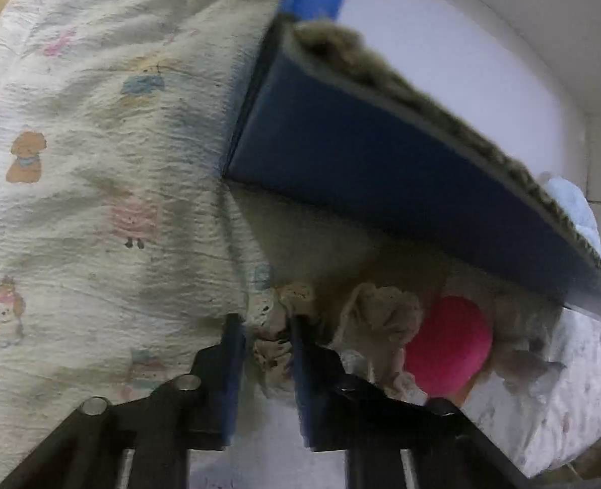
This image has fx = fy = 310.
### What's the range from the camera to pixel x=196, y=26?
0.126 m.

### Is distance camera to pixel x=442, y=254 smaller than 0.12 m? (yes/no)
No.

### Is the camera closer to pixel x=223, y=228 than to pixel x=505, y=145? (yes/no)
Yes.

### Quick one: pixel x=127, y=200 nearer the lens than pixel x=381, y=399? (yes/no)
No.

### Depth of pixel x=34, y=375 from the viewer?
0.082 m.

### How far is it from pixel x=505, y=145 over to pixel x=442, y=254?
0.100 m.

